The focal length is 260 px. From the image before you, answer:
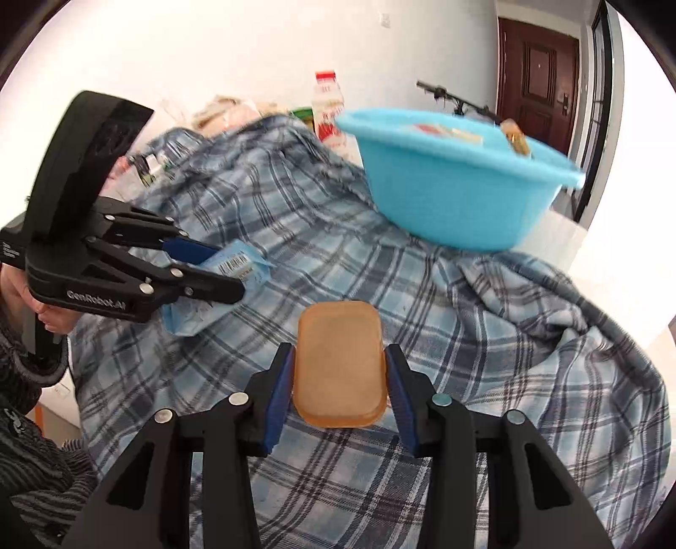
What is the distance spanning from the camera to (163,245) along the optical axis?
154mm

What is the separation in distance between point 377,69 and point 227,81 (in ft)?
2.762

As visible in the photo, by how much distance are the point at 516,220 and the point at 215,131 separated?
662 mm

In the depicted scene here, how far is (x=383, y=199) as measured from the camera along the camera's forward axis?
0.945 ft

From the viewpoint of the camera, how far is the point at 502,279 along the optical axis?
19.9cm

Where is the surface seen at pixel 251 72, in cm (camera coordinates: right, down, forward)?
(-28.2, -70.2, 61.4)

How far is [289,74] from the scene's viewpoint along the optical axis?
2.364 feet

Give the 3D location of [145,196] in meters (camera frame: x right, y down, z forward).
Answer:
(-0.287, -0.131, 0.297)

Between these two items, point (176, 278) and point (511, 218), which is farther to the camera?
point (511, 218)

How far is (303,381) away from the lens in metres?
0.105

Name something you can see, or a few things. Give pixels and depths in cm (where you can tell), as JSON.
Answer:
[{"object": "orange soap-like bar", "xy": [338, 362], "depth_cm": 10.9}, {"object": "striped sleeve", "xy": [25, 422]}]

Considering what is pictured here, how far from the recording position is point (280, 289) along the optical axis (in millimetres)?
228

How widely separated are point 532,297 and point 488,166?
11.3 centimetres

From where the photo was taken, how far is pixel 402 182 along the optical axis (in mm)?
237

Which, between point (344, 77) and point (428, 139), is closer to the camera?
point (428, 139)

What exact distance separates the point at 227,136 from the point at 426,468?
1.707 ft

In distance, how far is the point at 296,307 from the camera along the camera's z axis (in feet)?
0.705

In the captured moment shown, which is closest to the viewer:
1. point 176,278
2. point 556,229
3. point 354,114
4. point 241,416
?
point 241,416
